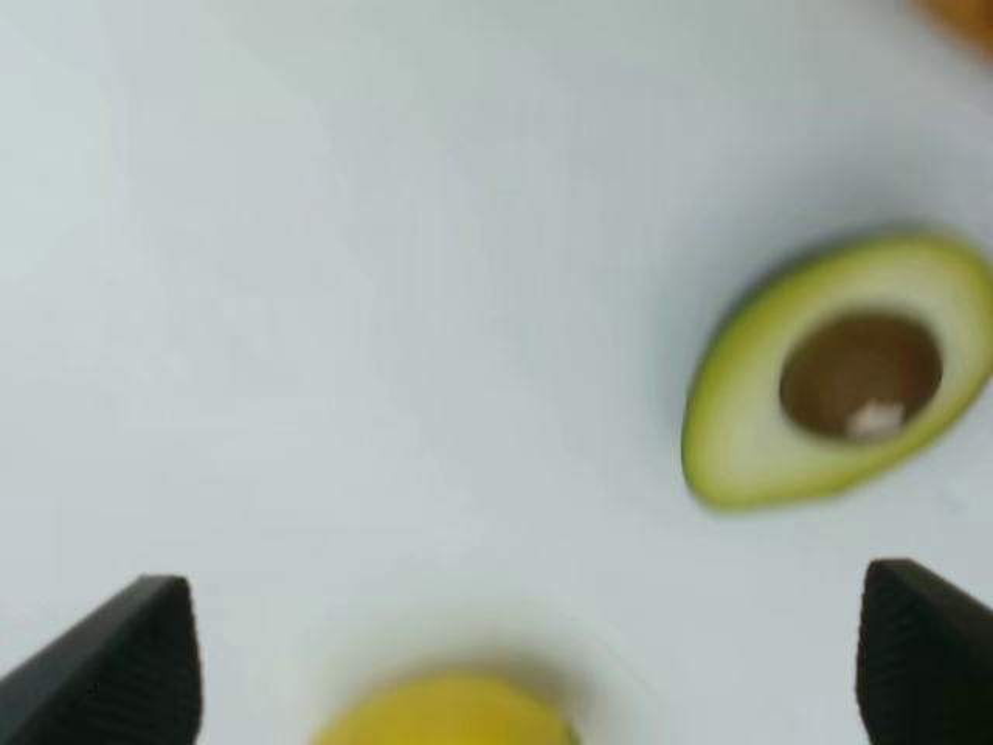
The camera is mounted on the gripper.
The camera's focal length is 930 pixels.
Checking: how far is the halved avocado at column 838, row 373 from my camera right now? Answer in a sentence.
In camera coordinates, the halved avocado at column 838, row 373 has a depth of 8.8 inches.

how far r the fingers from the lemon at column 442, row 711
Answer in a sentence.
The lemon at column 442, row 711 sits 6.4 inches from the gripper's fingertips.

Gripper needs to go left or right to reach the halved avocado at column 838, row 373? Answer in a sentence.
The halved avocado at column 838, row 373 is positioned to the gripper's right.

